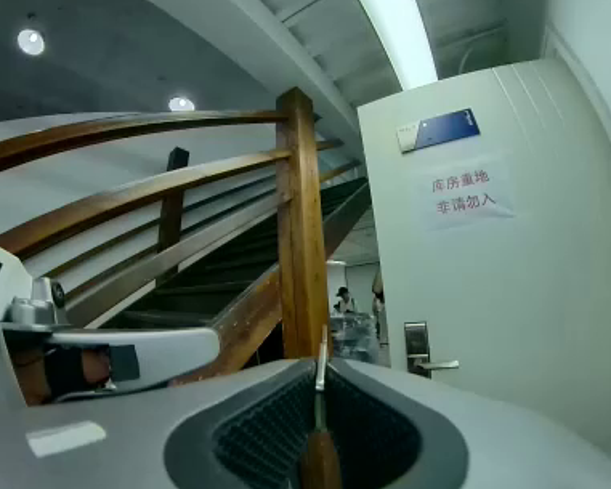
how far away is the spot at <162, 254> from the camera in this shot 58.8 centimetres
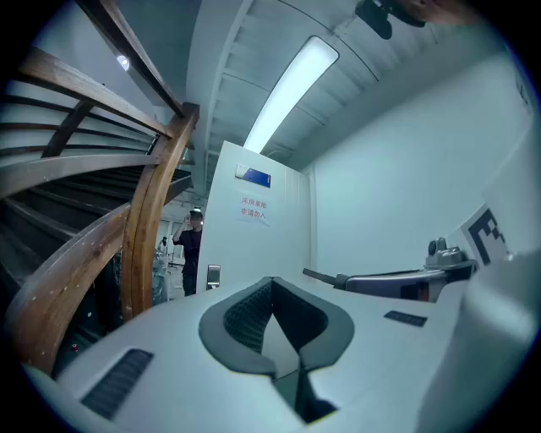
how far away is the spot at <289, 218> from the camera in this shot 103.4 centimetres
